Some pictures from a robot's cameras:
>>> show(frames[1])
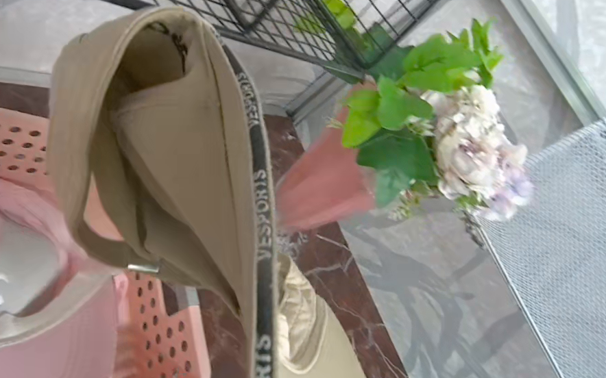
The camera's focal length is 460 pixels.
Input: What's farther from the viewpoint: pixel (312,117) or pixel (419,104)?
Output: Pixel (312,117)
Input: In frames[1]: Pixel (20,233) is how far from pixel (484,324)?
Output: About 65.1 centimetres
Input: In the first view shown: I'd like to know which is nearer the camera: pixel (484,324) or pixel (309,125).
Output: Pixel (484,324)
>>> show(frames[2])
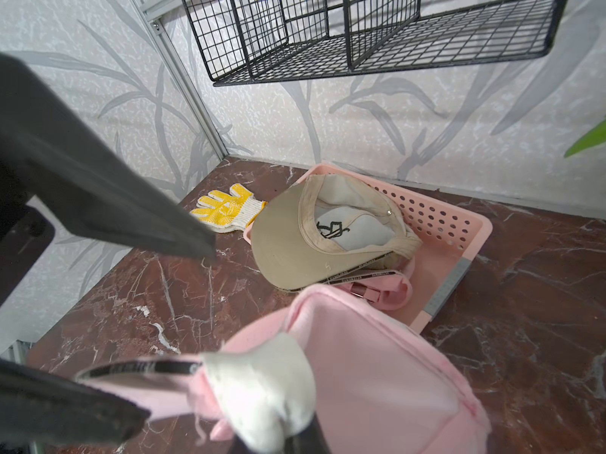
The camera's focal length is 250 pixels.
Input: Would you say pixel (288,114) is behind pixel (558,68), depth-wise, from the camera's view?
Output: Yep
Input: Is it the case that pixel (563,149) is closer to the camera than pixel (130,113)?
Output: Yep
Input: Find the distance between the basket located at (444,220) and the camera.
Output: About 38.3 centimetres
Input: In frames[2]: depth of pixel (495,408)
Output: About 29.0 centimetres
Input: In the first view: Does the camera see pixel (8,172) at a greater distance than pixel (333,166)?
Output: Nope
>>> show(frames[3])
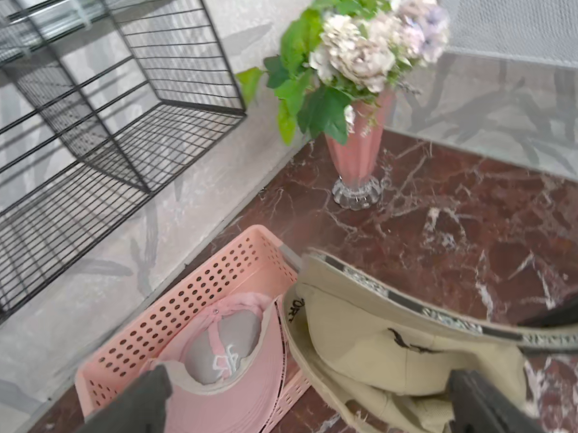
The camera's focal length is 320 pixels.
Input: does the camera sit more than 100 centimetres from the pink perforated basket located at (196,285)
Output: Nope
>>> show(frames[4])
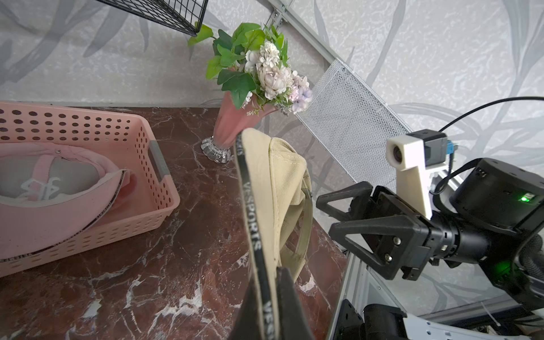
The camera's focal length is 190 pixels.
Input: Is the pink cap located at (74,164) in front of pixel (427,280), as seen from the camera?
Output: Yep
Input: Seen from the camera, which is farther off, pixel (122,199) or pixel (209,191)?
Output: Pixel (209,191)
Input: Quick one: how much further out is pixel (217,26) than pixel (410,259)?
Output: About 34.6 centimetres
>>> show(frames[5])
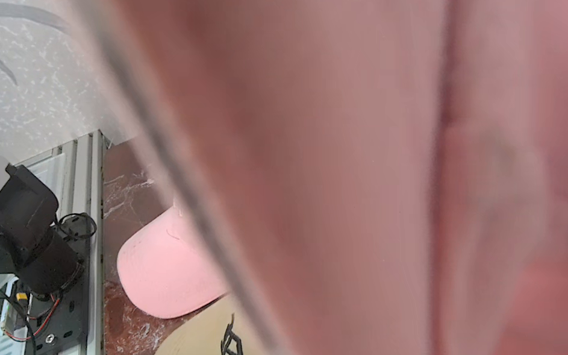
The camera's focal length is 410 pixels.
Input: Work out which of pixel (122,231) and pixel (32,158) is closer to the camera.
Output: Pixel (122,231)
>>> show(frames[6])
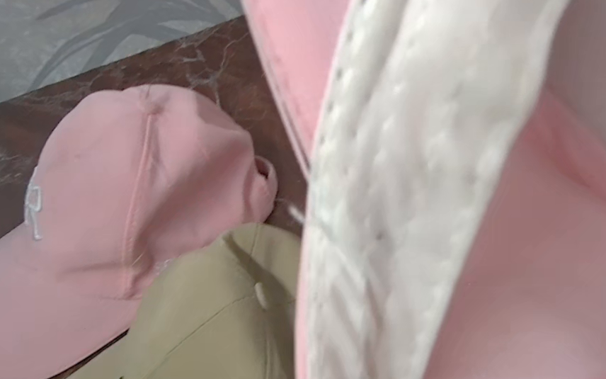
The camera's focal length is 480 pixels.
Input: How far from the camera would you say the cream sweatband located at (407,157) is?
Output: About 6.7 centimetres
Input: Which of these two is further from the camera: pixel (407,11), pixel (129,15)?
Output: Pixel (129,15)
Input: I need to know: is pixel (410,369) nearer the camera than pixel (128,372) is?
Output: Yep
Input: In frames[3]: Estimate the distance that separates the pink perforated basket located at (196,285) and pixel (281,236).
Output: About 17.5 centimetres
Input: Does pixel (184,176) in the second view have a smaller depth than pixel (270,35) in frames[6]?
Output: Nope
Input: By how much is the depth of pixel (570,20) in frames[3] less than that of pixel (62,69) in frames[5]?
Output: 21.6 centimetres
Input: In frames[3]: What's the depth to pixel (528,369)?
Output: About 38.6 centimetres
